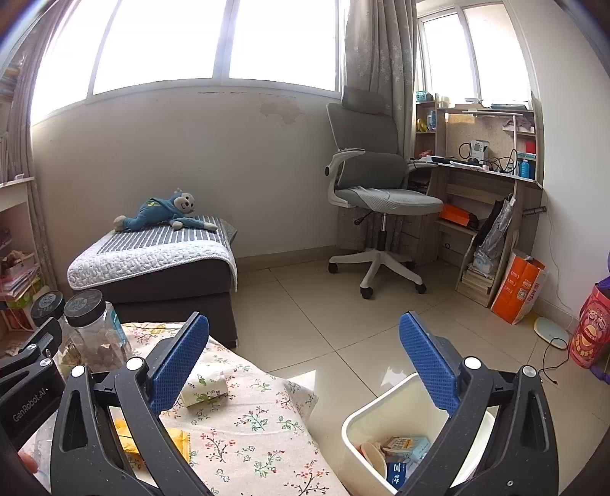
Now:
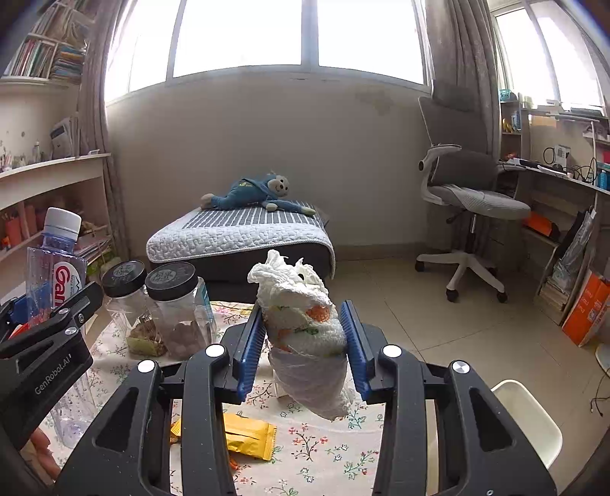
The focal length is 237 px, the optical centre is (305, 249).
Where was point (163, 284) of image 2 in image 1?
[77, 311]
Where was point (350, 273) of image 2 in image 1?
[258, 282]
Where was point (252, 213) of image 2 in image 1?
[160, 233]
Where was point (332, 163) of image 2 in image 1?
[238, 175]
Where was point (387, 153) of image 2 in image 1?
[293, 162]
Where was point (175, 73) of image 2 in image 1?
[95, 90]
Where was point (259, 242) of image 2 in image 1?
[163, 263]
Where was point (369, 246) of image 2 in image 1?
[280, 253]
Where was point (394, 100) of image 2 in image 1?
[302, 109]
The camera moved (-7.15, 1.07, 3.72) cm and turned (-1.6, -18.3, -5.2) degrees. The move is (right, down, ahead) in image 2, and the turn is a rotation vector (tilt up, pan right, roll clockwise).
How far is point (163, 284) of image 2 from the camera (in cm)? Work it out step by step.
Same point in image 1: (77, 311)
Lens distortion: too large to triangulate
Estimated depth ~ 31.3 cm
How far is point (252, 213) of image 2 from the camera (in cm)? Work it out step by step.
Same point in image 1: (160, 233)
Lens distortion: too large to triangulate
Estimated depth ~ 80.8 cm
